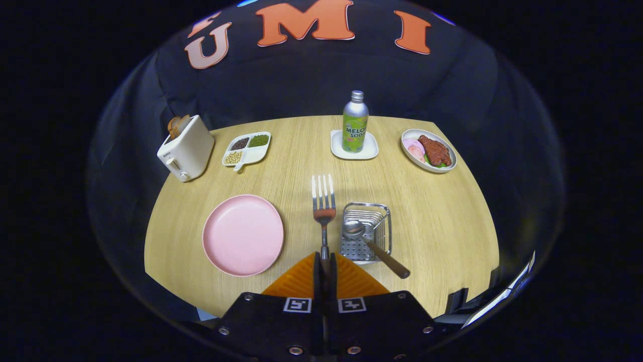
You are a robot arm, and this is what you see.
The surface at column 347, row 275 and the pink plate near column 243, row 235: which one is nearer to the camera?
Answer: the surface at column 347, row 275
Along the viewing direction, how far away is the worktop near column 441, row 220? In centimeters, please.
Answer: 30.2 centimeters
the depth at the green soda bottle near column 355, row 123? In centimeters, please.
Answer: 34.2 centimeters
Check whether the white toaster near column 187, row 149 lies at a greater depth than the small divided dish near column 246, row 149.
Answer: no
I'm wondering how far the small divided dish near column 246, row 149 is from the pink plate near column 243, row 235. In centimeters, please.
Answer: 30.5 centimeters
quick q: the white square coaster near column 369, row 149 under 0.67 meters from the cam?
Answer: yes
